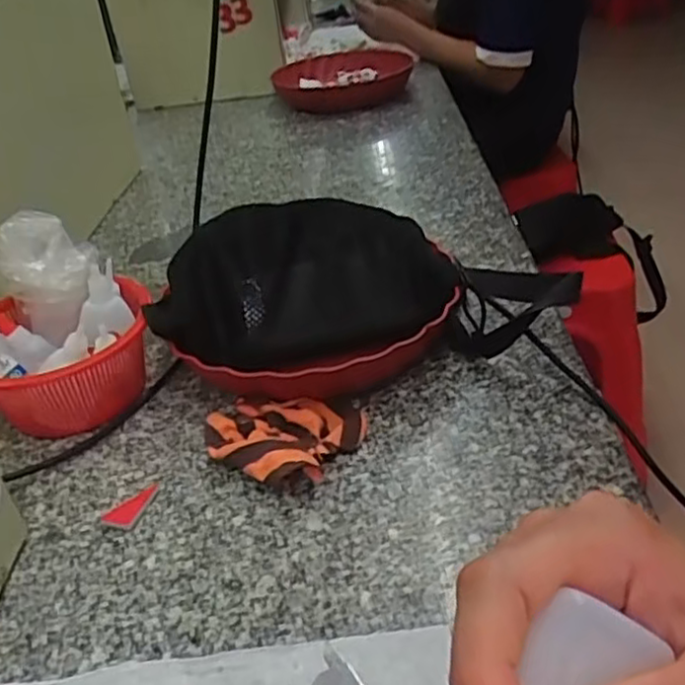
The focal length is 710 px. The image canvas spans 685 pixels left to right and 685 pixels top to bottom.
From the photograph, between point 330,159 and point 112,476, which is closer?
point 112,476

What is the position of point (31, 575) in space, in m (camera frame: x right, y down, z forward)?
(-0.191, 0.143, 0.437)

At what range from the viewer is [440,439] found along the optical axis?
49.6 centimetres

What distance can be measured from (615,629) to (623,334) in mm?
1095

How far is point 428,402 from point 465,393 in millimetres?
29

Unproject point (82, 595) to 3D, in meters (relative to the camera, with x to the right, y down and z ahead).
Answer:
(-0.153, 0.149, 0.419)

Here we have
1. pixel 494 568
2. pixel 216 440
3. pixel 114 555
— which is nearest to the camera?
pixel 494 568

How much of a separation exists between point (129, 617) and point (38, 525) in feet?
0.366

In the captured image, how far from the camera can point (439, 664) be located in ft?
1.176

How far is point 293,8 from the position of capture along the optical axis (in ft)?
5.486

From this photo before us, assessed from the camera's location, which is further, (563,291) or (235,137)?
(235,137)

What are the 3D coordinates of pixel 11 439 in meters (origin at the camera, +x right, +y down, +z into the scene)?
(-0.256, 0.075, 0.551)

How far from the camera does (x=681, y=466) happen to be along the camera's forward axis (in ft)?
4.897

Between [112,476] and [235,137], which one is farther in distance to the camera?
[235,137]

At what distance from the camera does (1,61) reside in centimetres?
66.2

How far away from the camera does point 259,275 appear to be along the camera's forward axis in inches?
22.37

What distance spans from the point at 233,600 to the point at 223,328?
21.7 cm

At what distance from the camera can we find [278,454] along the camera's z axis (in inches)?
18.37

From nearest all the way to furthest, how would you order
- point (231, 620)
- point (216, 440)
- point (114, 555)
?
1. point (231, 620)
2. point (114, 555)
3. point (216, 440)

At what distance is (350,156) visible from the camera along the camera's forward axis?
100.3cm

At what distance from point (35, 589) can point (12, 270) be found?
235 mm

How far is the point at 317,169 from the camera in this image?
3.191 feet

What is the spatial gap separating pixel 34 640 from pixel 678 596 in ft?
1.158
